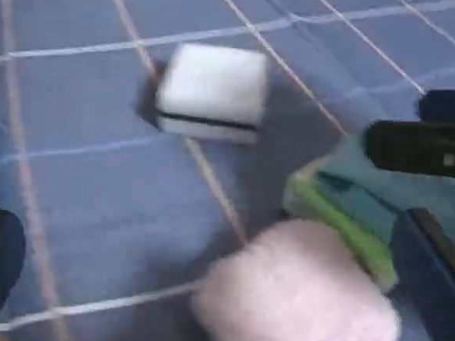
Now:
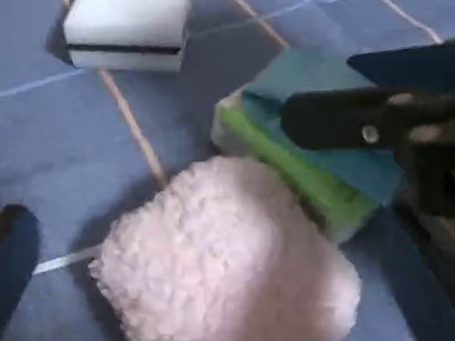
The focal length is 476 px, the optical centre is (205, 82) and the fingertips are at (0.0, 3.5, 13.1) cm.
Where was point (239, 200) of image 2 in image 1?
[314, 254]
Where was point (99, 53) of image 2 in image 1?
[185, 122]
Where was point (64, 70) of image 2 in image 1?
[153, 133]
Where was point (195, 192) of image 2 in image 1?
[278, 245]
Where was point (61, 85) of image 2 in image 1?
[152, 146]
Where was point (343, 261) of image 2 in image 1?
[387, 304]
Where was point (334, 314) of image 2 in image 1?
out of view
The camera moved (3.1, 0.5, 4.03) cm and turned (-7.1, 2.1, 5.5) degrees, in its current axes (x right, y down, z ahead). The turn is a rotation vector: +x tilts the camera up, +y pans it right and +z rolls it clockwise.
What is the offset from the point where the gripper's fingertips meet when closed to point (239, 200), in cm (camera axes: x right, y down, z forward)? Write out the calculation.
Same point in image 1: (314, 254)
Lens distortion: too large to triangulate
Depth by eye ≈ 14.0 cm
Right of the camera = (x - centre x) * depth / focal length = (239 - 205) * 14.0 / 476 = 1.0 cm
Down from the camera = (y - centre y) * depth / focal length = (200 - 82) * 14.0 / 476 = 3.5 cm
From the fingertips = (right, down, depth) - fingertips = (1.0, 3.5, 14.0) - (0.0, 3.5, 13.1) = (1.0, 0.0, 0.9) cm
If I closed now, would that point be between the fingertips? maybe
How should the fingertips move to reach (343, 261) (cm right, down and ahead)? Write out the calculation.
Same point in image 1: (387, 304)
Lens distortion: too large to triangulate
Depth by eye ≈ 13.8 cm
Right of the camera ≈ 4.3 cm
Down from the camera ≈ 5.6 cm
From the fingertips = (right, down, depth) - fingertips = (4.3, 5.6, 13.8) - (0.0, 3.5, 13.1) = (4.3, 2.1, 0.7) cm
If I closed now, would that point be between the fingertips? no
